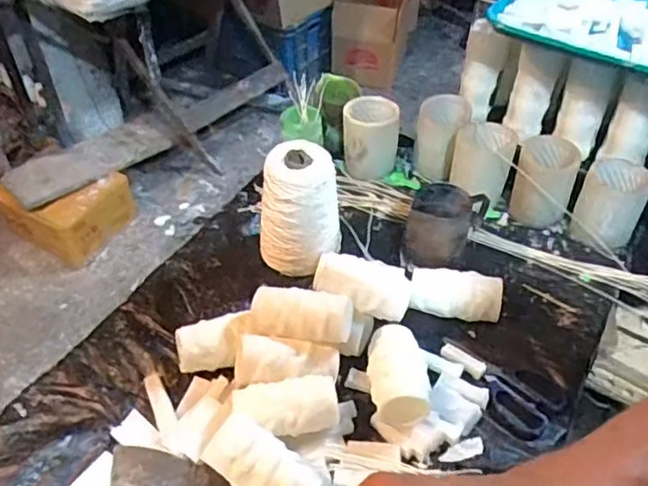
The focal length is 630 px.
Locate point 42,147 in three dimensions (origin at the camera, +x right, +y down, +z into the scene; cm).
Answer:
(-107.1, -36.2, 239.5)

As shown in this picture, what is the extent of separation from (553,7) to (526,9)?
0.037 meters

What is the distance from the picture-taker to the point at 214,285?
0.928 metres

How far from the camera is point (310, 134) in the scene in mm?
1053

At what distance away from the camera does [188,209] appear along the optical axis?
2302 millimetres

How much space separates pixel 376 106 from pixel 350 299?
0.401 meters

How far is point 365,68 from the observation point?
2773 millimetres

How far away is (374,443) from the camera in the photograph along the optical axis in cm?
73.1

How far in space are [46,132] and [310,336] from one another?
77.03 inches

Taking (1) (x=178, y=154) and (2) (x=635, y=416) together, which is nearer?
(2) (x=635, y=416)

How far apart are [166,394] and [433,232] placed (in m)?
0.410

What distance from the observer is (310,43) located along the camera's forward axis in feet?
9.226

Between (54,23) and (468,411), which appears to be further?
(54,23)

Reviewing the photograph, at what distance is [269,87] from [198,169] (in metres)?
0.538

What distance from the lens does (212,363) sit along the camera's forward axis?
80.0 centimetres

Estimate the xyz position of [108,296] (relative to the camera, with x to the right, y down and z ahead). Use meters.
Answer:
(-0.660, 0.164, 1.929)

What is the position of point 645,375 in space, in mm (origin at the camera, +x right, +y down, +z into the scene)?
(609, 250, 1191)

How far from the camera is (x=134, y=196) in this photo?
7.441ft

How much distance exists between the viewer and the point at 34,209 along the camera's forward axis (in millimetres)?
1953

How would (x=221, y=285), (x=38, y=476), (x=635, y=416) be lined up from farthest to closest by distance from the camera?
(x=221, y=285)
(x=38, y=476)
(x=635, y=416)

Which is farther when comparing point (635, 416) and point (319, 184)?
point (319, 184)

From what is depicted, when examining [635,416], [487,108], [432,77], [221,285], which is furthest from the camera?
[432,77]

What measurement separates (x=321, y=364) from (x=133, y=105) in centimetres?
230.8
